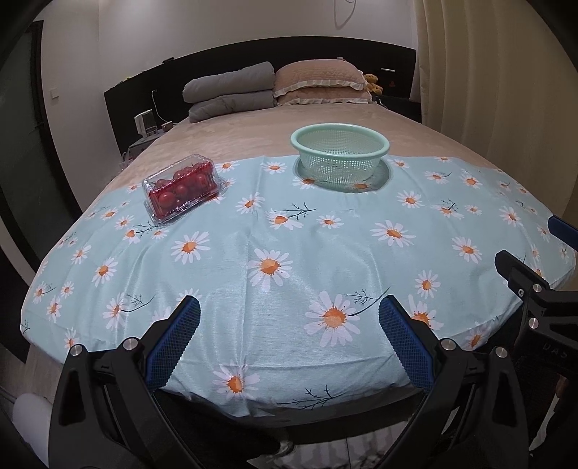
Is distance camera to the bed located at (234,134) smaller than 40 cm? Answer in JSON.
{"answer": false}
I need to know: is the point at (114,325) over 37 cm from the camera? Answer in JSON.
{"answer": false}
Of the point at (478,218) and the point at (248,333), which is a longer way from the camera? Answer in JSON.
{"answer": "point at (478,218)"}
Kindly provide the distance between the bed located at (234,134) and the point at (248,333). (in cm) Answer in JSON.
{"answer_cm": 78.5}
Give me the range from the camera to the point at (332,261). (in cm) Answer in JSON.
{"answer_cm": 27.6}
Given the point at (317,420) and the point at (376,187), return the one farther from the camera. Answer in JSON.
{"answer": "point at (376,187)"}
